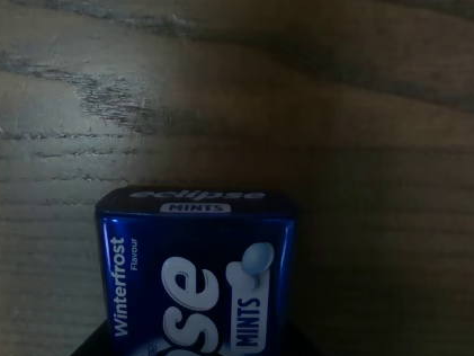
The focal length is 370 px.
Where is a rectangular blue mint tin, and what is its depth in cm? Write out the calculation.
Location: (194, 299)
Edge pixels: (105, 296), (287, 296)
Apparent span = 287 - 105 = 182 px
Real span ~ 3.4 cm
Distance = focal length * real span / apparent span = 370 * 3.4 / 182 = 6.9 cm
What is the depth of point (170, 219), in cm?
6.6
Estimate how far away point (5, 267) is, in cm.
9.6
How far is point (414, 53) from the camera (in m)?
0.08
